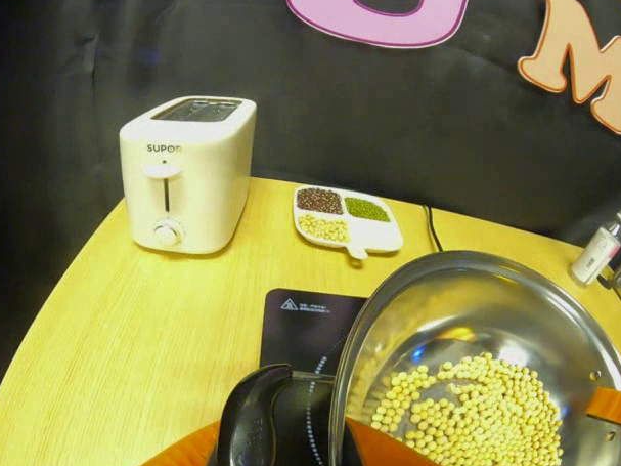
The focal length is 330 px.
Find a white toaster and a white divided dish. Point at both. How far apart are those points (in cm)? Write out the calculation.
White toaster: at (184, 143), depth ≈ 25.2 cm
White divided dish: at (374, 236), depth ≈ 40.7 cm
Gap across the image ≈ 21.4 cm
Depth gap = 40.7 - 25.2 = 15.5 cm
Straight-line distance = sqrt(gap across the image^2 + depth gap^2) = sqrt(21.4^2 + 15.5^2) = 26.4 cm
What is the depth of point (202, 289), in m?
0.317
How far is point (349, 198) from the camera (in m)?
0.462
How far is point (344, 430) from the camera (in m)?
0.120
